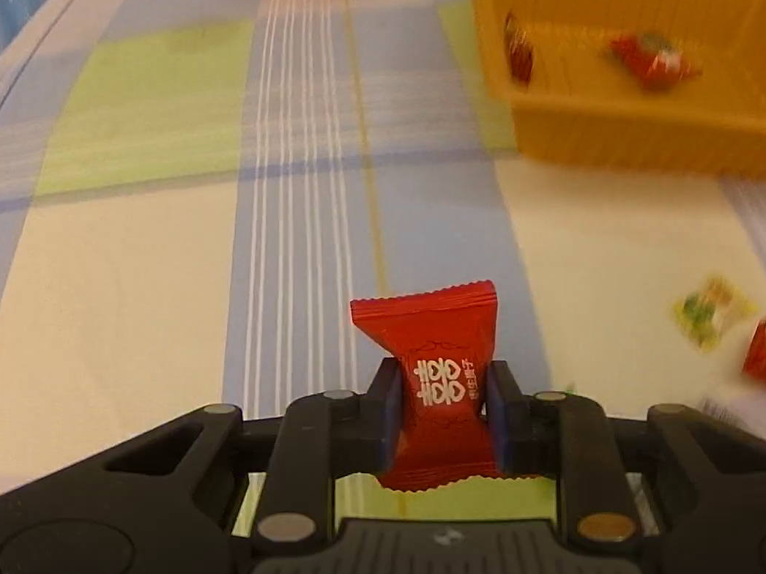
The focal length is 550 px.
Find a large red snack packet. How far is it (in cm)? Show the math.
Location: (439, 335)
Opposite edges: (422, 294), (450, 481)
Size in pixels = sqrt((450 - 422)^2 + (481 - 294)^2) = 189 px
Actual size ≈ 5.5 cm
Depth = focal length * actual size / size in pixels = 550 * 5.5 / 189 = 16.0 cm
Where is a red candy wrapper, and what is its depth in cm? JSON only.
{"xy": [654, 61], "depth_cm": 35.2}
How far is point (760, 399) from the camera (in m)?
0.236
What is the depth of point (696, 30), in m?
0.414
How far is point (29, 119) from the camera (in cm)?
32.2
